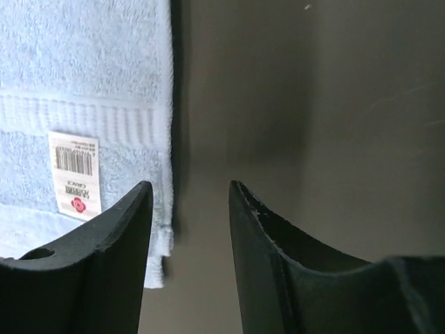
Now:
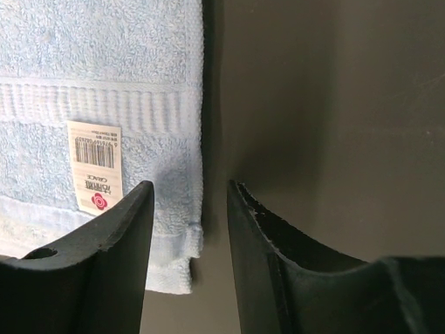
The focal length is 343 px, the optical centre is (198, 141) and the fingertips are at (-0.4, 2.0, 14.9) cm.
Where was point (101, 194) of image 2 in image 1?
[80, 199]
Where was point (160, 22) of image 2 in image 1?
[134, 47]
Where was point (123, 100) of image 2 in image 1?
[100, 114]
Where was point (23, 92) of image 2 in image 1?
[5, 102]
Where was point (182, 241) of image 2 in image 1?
[154, 241]
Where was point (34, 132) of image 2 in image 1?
[16, 141]
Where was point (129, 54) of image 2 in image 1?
[106, 73]
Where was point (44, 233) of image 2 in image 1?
[25, 233]
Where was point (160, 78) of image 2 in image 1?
[135, 96]
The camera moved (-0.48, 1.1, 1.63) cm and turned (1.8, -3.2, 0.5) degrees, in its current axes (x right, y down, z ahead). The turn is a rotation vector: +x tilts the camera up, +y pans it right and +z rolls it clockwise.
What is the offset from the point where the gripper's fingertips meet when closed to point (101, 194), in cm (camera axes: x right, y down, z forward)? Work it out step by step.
Same point in image 1: (80, 199)
Lens distortion: small
Without the rotation = (80, 199) rotated by (-1.8, 3.2, -0.5) degrees = (101, 210)
Disparity in y = 210 − 194 = 16 px
Pixels from centre = 210 − 141 = 69 px
Depth = (focal length × move down − pixels from centre × move ahead) ÷ disparity = (343 × 1.1 − 69 × 1.63) ÷ 16 = (377.3 − 112.47) ÷ 16 = 264.83 ÷ 16 = 16.6 cm
Right of the camera = (x − centre x) × depth ÷ focal length = (101 − 198) × 16.6 ÷ 343 = -4.7 cm
Down from the camera = (y − centre y) × depth ÷ focal length = (194 − 141) × 16.6 ÷ 343 = 2.6 cm
From the fingertips = (right, down, depth) − fingertips = (-4.7, 2.6, 16.6) − (-0.4, 2.0, 14.9) = (-4.3, 0.6, 1.7) cm
Between the fingers? maybe
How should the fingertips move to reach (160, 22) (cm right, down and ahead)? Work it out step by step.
Same point in image 1: (134, 47)
Lens distortion: small
Without the rotation = (134, 47) rotated by (-1.8, 3.2, -0.5) degrees = (153, 60)
Disparity in y = 60 − 22 = 38 px
Pixels from centre = 60 − 141 = -81 px
Depth = (focal length × move down − pixels from centre × move ahead) ÷ disparity = (343 × 1.1 − (-81) × 1.63) ÷ 38 = (377.3 − (-132.03)) ÷ 38 = 509.33 ÷ 38 = 13.4 cm
Right of the camera = (x − centre x) × depth ÷ focal length = (160 − 198) × 13.4 ÷ 343 = -1.5 cm
Down from the camera = (y − centre y) × depth ÷ focal length = (22 − 141) × 13.4 ÷ 343 = -4.6 cm
From the fingertips = (right, down, depth) − fingertips = (-1.5, -4.6, 13.4) − (-0.4, 2.0, 14.9) = (-1.1, -6.6, -1.5) cm
Between the fingers? no
